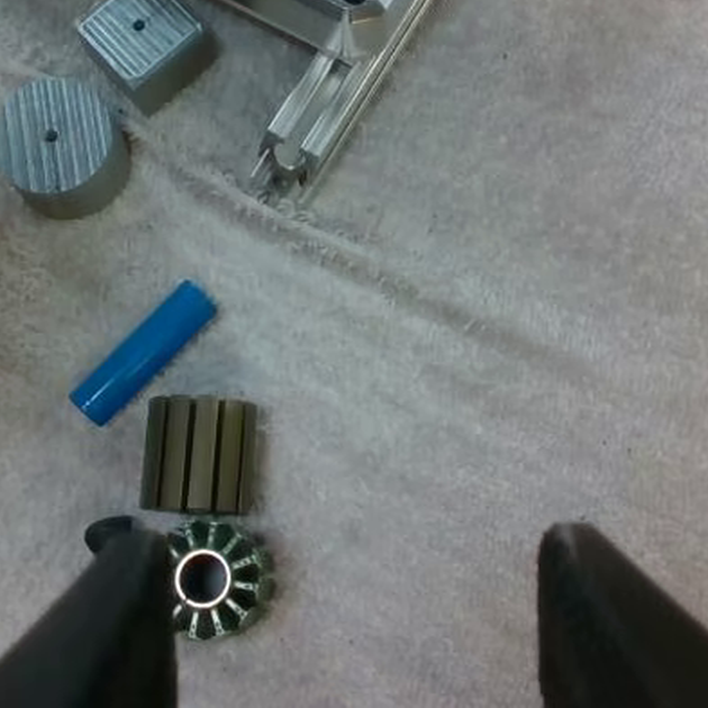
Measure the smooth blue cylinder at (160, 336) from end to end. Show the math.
Real size ≈ 6.5 cm
Edge pixels: (84, 413), (205, 292)
Size in the image = √((205 - 84)² + (413 - 292)²) = 171 px
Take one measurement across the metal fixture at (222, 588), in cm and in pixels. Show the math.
Real size ≈ 3.6 cm
Edge pixels: (218, 523), (225, 634)
Size in the image = √((225 - 218)² + (634 - 523)²) = 111 px
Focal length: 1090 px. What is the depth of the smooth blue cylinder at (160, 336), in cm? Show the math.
Depth = focal length · real size / size in the image = 1090 · 6.5 / 171 = 41.4 cm
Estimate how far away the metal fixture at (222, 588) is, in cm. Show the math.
Depth = focal length · real size / size in the image = 1090 · 3.6 / 111 = 35.4 cm
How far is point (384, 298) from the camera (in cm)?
43.2
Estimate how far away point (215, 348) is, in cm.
43.2
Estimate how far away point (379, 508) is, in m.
0.410
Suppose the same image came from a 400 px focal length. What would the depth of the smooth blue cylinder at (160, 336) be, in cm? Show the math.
Depth = focal length · real size / size in the image = 400 · 6.5 / 171 = 15.2 cm
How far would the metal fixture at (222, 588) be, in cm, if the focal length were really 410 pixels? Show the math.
Depth = focal length · real size / size in the image = 410 · 3.6 / 111 = 13.3 cm
